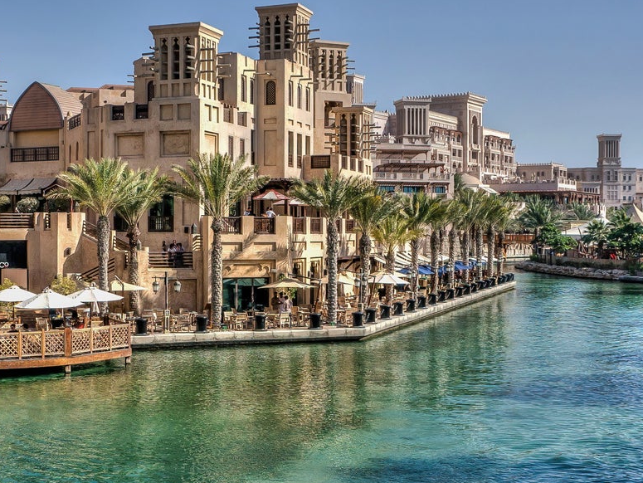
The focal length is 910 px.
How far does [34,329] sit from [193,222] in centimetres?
1632

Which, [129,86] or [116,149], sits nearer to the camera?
[116,149]

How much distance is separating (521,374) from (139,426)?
15739 millimetres

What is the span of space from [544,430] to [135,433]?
11362 mm

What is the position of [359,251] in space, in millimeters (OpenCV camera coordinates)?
(2398, 599, 57019)

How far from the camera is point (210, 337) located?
131 feet

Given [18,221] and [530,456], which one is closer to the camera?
[530,456]

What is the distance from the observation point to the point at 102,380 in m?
32.4

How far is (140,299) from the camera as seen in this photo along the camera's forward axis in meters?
45.2

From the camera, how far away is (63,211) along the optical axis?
58.0 meters

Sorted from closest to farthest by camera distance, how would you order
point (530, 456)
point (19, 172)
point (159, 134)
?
1. point (530, 456)
2. point (159, 134)
3. point (19, 172)

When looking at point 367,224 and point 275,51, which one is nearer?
point 367,224

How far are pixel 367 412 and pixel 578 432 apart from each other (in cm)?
640

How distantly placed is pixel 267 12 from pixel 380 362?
36.4 m

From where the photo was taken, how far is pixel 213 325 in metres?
41.8

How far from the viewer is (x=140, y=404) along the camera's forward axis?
93.7 ft

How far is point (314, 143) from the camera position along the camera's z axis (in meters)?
65.3

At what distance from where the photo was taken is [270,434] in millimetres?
24968

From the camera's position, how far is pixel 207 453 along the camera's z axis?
23.1m

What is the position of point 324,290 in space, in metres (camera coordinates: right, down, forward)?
(0.19, 2.77, 51.10)

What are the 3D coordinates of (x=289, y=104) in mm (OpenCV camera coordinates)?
(-2103, -9189, 61788)

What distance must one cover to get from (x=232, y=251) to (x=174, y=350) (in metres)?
9.54

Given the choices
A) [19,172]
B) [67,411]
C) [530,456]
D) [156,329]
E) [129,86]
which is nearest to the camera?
[530,456]
